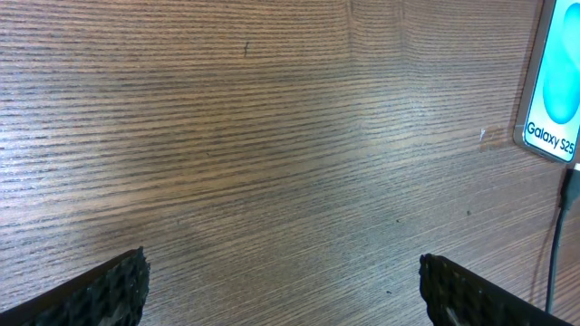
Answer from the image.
Say whether the phone at (555,86) is left of the gripper. Answer yes or no.
Answer:
No
Would moving the gripper 4.4 in in its pointing direction leave it still before the phone at (555,86)? Answer yes or no.
Answer:
Yes
